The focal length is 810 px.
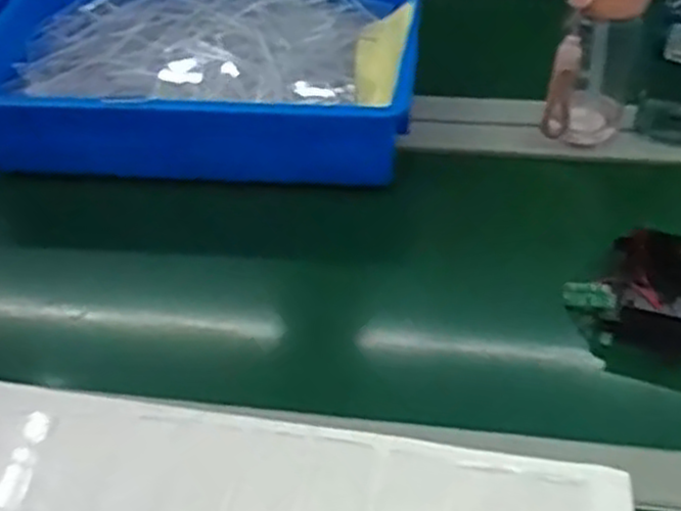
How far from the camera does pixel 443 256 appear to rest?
0.868m

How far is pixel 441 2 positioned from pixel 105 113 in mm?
630

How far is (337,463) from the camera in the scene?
543 mm

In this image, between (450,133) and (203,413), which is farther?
(450,133)

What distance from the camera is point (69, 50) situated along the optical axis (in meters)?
0.834

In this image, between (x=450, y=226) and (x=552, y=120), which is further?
(x=450, y=226)

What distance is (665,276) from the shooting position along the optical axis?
0.646 meters

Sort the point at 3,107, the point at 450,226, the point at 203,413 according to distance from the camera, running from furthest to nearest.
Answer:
1. the point at 450,226
2. the point at 3,107
3. the point at 203,413

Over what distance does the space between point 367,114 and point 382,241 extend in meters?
0.213

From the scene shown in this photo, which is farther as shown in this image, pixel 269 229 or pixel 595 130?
pixel 269 229

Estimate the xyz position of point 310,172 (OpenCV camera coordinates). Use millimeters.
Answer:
(-28, -78, 743)

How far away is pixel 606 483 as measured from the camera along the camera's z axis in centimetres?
52.2

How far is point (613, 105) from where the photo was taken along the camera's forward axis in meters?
0.750

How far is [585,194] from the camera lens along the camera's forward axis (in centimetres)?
80.2

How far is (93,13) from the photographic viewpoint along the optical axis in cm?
85.5

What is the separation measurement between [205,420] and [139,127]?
0.284m

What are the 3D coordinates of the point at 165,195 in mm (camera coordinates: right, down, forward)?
(-176, -61, 806)

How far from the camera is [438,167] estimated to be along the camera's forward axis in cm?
77.2

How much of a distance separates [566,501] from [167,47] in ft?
1.731

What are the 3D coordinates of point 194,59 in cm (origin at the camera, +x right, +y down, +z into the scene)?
(-13.6, -18.4, 74.8)

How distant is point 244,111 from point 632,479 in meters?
0.403

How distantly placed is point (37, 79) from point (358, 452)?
0.508 meters

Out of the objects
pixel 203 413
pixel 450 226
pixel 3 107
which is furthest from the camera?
pixel 450 226
